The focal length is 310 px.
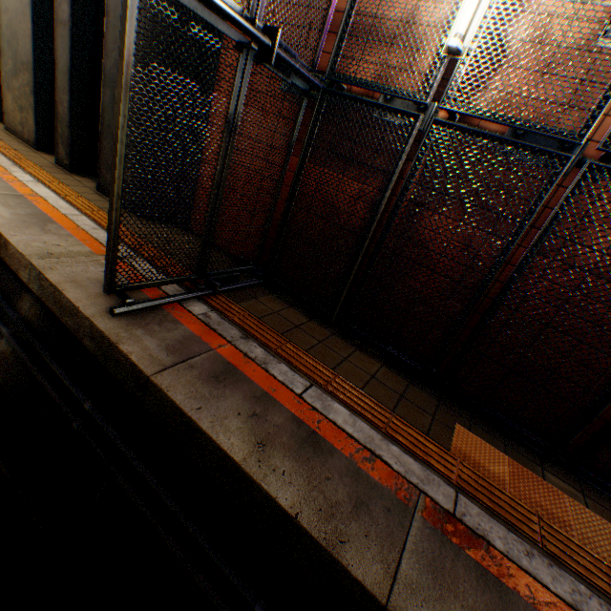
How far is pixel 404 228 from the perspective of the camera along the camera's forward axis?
135 inches

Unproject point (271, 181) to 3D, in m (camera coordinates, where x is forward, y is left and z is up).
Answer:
(3.85, 0.43, 1.56)

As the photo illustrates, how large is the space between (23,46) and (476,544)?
10027 millimetres

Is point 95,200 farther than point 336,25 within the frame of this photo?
Yes

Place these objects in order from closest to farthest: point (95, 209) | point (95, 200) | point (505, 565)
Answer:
point (505, 565), point (95, 209), point (95, 200)

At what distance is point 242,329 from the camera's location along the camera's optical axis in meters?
3.22

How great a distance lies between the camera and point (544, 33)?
8.34ft

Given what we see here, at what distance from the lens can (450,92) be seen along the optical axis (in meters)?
2.75

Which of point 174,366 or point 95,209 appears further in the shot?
point 95,209

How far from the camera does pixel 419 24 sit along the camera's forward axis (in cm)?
298

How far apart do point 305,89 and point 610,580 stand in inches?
197

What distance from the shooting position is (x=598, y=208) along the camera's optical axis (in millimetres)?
2588

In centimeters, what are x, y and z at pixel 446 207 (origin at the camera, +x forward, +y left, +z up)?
(318, -146, 102)

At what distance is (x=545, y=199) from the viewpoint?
9.03ft

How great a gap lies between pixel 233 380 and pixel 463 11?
360 cm

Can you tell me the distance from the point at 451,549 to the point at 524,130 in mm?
3150

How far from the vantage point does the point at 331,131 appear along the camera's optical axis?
338 cm

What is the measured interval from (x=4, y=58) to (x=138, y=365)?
27.9ft

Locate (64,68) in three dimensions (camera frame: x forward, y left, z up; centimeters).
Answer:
(527, 416, 409)

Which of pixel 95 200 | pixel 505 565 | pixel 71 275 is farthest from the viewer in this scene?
pixel 95 200

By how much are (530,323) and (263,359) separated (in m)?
2.63

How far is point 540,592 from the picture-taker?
6.13ft

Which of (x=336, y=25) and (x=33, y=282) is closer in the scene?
(x=33, y=282)
